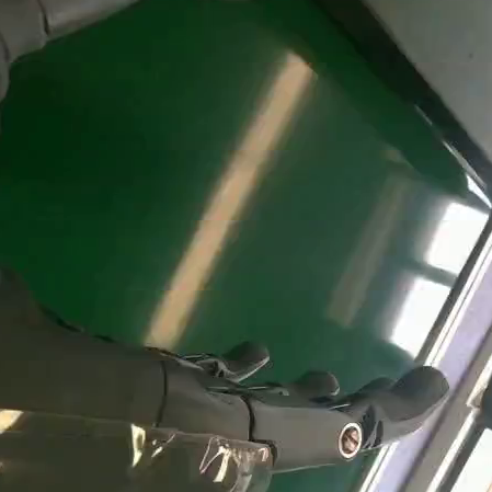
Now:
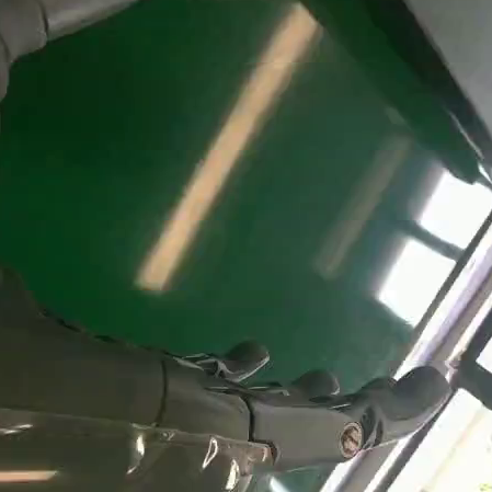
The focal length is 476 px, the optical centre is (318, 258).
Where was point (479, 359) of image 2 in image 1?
out of view
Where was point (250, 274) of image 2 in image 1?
[206, 300]
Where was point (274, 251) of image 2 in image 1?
[233, 272]
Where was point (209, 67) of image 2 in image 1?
[125, 58]
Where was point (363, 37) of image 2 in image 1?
[309, 29]
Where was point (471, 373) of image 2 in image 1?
out of view
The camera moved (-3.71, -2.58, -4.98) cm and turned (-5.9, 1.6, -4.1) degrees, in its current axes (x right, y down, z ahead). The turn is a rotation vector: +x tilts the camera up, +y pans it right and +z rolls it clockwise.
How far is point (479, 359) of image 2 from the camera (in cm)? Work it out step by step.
Same point in image 1: out of view, so can't triangulate
Estimated depth ~ 240.8 cm
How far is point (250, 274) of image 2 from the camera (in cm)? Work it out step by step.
Same point in image 1: (206, 300)
Lens distortion: small
Without the rotation = (206, 300) rotated by (5.9, -1.6, 4.1) degrees = (191, 242)
Parallax in x = 191 - 250 = -59 px
Pixels from centre = 191 - 318 = -127 px
Depth = (focal length * move right - pixels from centre * move ahead) / parallax = (476 * (-3.71) - (-127) * (-4.98)) / (-59) = (-1765.96 - 632.46) / (-59) = -2398.42 / (-59) = 40.7 cm
